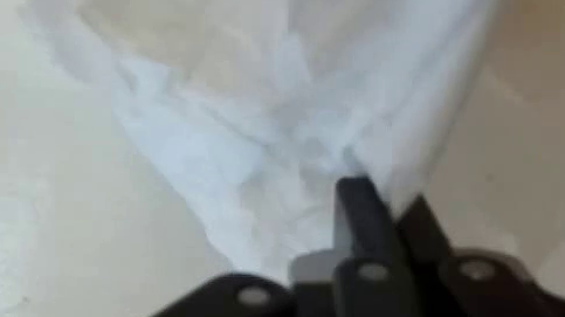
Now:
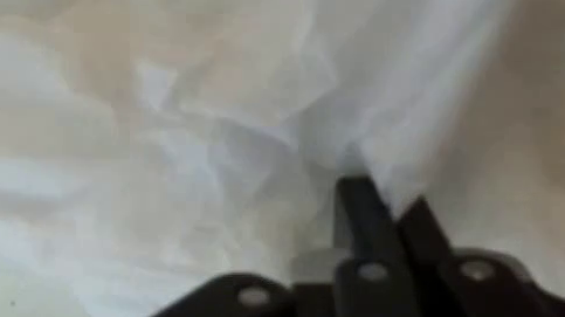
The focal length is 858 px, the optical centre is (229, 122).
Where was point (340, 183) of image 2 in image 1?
moved
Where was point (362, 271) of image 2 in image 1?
on the gripper
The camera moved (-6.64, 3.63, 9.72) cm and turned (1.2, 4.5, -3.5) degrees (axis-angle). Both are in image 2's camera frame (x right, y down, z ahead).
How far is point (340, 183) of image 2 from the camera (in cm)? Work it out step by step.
Same point in image 1: it moved, so can't triangulate
Depth by eye ≈ 16.2 cm
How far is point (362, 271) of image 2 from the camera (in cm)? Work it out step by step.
Same point in image 1: it moves with the camera, so can't triangulate
Depth by eye ≈ 12.9 cm
